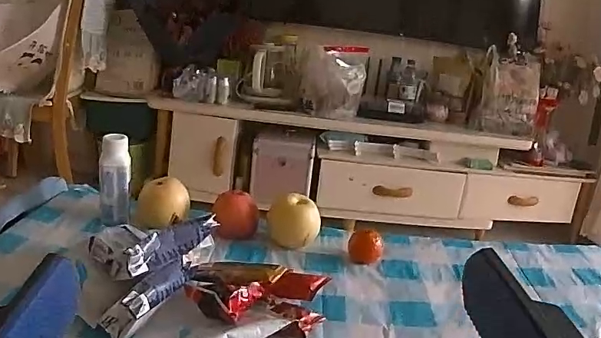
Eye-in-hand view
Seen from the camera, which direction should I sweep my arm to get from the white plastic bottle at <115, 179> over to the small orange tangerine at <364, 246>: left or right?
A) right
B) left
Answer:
A) right
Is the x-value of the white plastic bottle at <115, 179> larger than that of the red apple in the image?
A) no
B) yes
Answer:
A) no
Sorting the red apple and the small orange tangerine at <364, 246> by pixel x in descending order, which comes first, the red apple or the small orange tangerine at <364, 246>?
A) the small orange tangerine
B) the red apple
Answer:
A) the small orange tangerine
